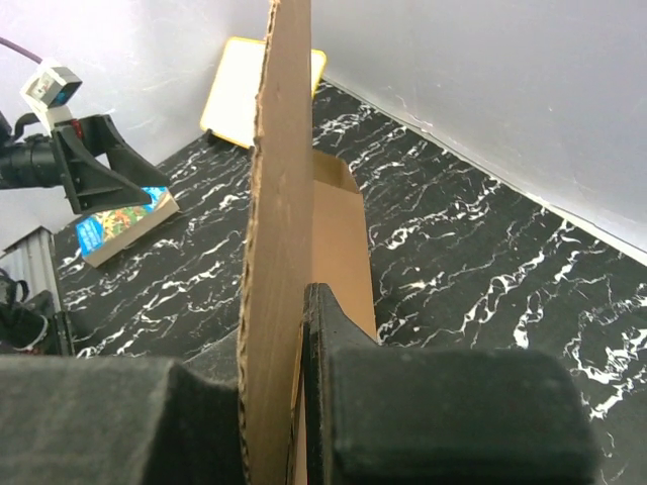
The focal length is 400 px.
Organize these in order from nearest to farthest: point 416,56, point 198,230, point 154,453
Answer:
point 154,453 → point 416,56 → point 198,230

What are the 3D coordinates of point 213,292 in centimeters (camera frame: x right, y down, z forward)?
(-17.8, 7.5, 64.2)

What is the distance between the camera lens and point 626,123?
43.0cm

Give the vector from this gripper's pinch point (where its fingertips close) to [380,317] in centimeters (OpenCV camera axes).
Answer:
(8.4, 7.9, 38.4)

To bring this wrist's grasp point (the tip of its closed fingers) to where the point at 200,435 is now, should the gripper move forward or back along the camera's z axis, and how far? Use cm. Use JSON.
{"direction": "back", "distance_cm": 10.0}

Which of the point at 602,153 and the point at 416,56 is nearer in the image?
the point at 602,153

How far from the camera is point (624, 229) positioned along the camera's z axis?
1.632ft

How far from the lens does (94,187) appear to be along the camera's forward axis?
1.525ft

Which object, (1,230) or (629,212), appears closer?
(629,212)

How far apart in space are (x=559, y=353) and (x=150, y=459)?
507 millimetres

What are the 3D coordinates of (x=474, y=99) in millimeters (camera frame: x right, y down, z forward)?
(224, -219, 590)

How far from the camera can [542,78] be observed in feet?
1.569

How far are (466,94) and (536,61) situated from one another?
13.3 centimetres

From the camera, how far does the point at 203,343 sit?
0.591m

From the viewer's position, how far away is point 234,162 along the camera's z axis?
0.833 metres

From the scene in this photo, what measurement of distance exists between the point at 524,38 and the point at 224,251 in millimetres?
531

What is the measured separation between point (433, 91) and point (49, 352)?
780mm

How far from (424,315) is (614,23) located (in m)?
0.368

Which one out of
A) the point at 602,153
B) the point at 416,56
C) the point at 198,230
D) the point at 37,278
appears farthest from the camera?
the point at 37,278

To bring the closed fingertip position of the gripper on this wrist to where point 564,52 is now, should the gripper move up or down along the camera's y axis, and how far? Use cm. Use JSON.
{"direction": "up", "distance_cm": 23.4}

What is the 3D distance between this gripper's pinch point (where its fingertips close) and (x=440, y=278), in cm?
42.7

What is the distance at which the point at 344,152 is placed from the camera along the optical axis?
0.752 m

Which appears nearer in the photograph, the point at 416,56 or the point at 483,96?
the point at 483,96

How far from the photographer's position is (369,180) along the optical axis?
69.0cm

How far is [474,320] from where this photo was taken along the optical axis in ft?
1.624

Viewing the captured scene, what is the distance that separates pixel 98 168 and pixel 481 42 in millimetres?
508

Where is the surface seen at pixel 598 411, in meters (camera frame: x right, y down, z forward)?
(0.022, 0.013, 0.031)
